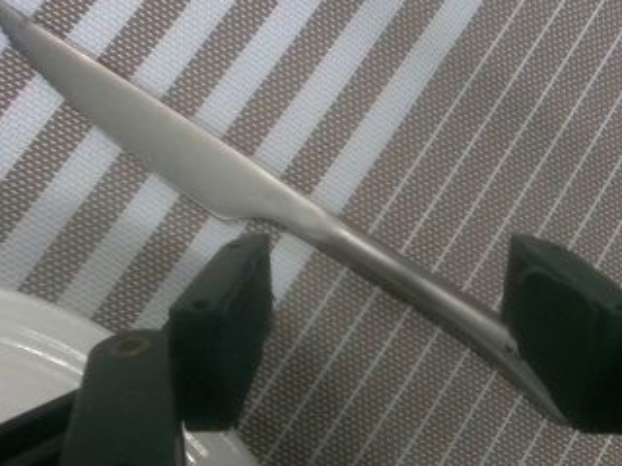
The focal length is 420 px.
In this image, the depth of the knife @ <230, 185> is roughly 14 centimeters.
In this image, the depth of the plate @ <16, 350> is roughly 11 centimeters.
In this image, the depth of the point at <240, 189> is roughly 14 centimeters.
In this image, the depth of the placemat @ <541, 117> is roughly 15 centimeters.
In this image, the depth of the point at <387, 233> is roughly 15 centimeters.
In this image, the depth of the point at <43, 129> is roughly 14 centimeters.
